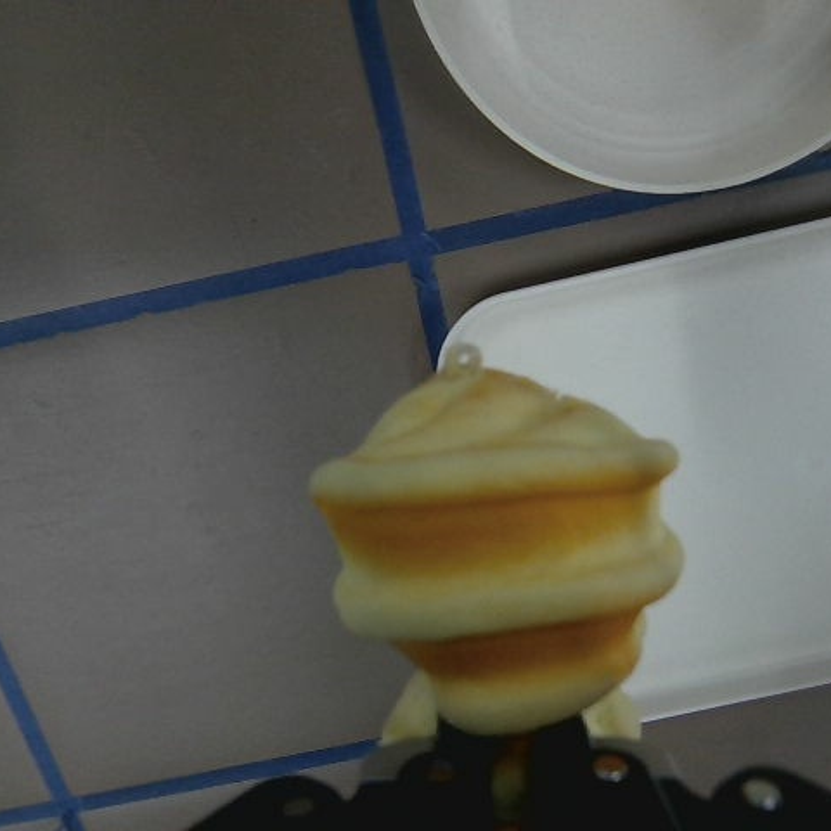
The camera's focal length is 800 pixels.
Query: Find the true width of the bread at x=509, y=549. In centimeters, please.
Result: 5.4 cm
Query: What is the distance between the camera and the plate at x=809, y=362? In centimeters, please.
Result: 34.5 cm
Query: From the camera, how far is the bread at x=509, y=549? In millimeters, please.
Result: 114 mm
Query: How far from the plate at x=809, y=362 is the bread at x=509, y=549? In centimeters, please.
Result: 27.7 cm
